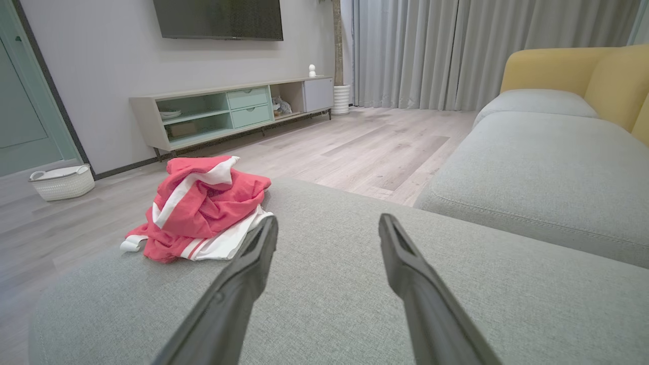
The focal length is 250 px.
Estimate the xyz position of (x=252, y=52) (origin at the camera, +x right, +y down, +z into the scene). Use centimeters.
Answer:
(-71.2, -149.2, 245.6)

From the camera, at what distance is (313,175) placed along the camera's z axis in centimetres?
158.0

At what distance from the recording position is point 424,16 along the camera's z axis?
302.9 cm

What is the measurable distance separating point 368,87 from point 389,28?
792 mm

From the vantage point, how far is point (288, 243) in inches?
13.86

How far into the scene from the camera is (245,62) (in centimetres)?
242.1

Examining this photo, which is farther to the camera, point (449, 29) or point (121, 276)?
point (449, 29)

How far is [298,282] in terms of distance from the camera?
285 millimetres

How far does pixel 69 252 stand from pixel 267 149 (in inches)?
57.17

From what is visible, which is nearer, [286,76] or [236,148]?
[236,148]

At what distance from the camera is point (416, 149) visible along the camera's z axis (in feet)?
6.221

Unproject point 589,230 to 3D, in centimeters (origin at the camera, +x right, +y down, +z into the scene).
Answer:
(45.1, 4.6, 40.7)

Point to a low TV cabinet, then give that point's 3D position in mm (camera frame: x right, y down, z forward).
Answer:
[228,109], at (-788, -770, 2050)

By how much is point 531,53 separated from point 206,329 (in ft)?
10.145

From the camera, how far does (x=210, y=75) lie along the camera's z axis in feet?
7.211

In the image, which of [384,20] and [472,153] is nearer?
[472,153]

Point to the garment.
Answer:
[202,211]

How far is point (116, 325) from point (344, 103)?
3.460 meters

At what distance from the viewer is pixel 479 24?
2754 millimetres

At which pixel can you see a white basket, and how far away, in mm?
[61, 183], 1491 mm
